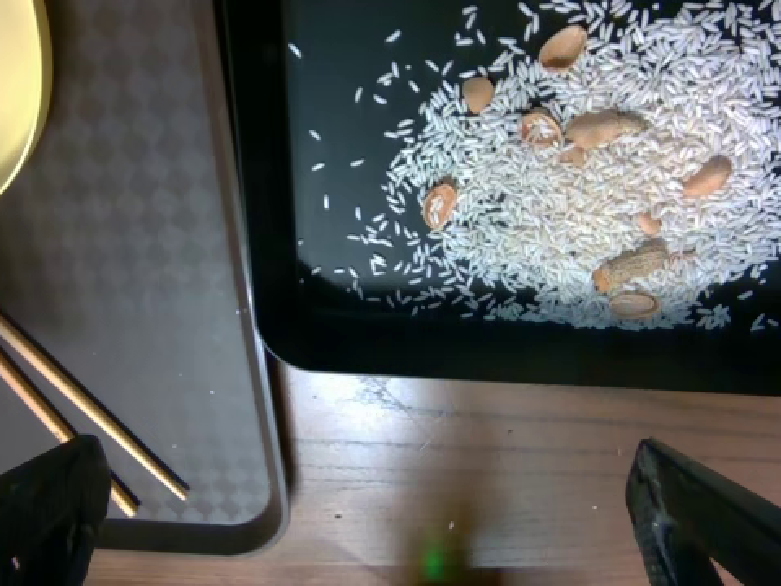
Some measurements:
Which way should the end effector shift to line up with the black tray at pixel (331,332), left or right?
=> left
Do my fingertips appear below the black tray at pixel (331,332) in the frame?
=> yes
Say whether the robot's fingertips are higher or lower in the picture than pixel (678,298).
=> lower
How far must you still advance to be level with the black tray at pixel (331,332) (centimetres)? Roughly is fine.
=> 15
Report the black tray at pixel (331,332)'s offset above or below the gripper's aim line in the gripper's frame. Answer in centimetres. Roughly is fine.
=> 5 down
